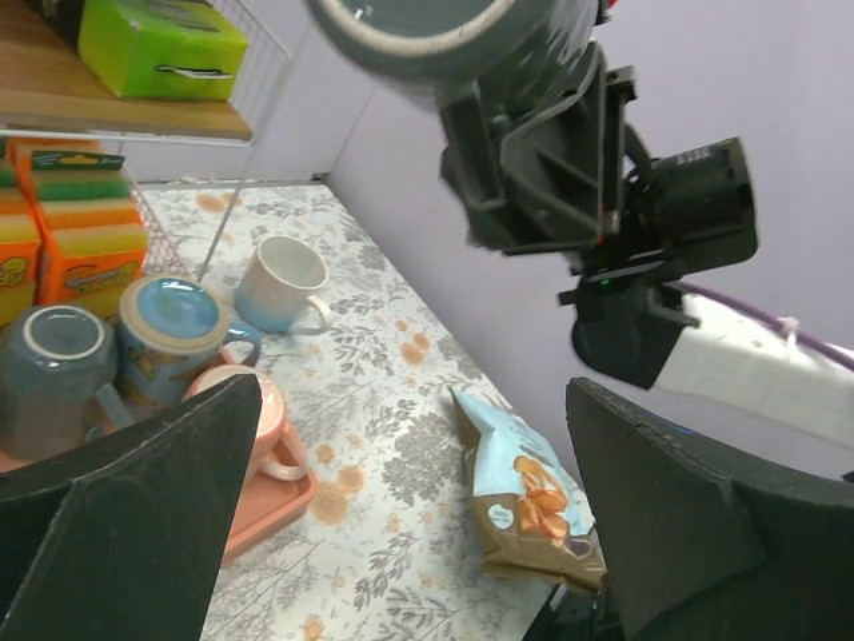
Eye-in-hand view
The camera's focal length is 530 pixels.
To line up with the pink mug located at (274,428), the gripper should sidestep left.
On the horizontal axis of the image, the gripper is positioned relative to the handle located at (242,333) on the right.
